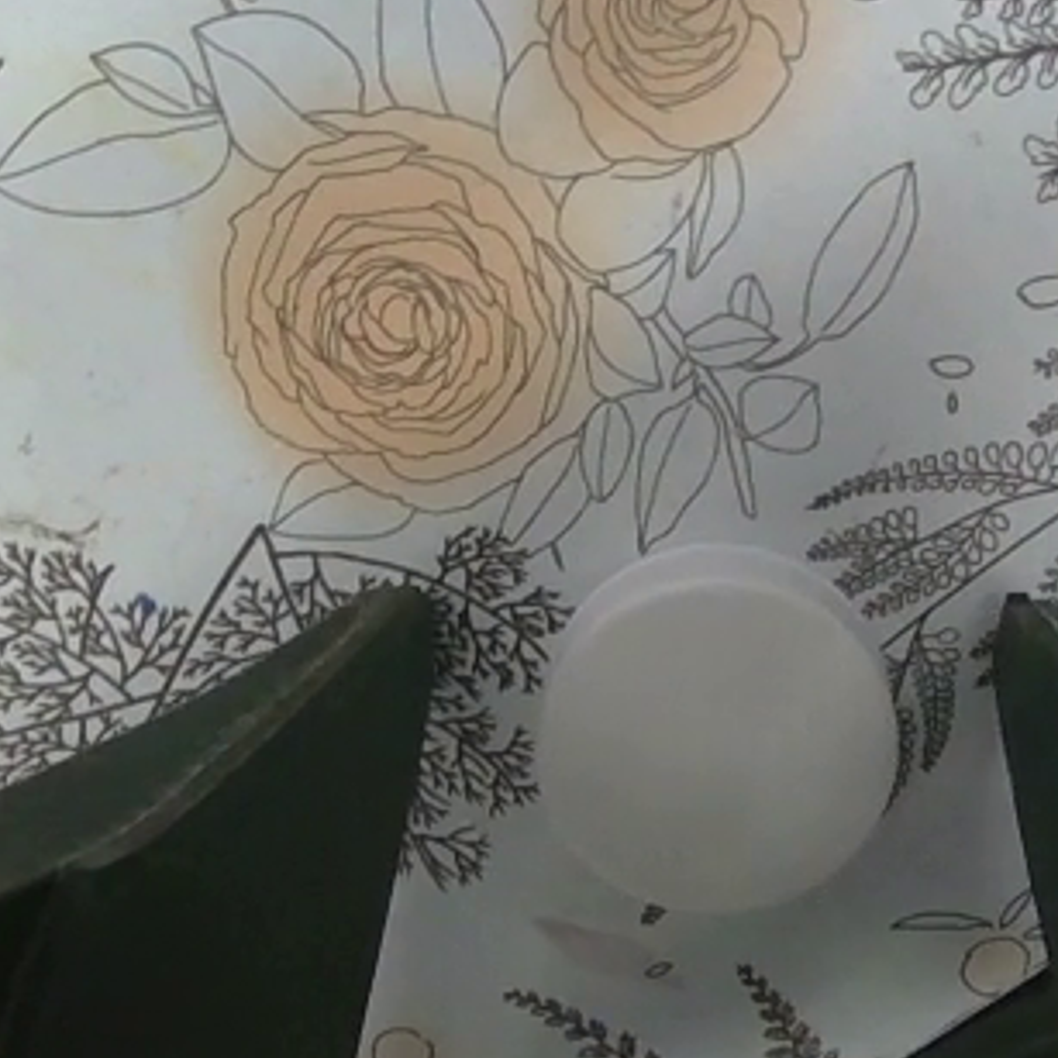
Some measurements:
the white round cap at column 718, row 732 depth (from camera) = 152 millimeters
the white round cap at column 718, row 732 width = 39 millimeters
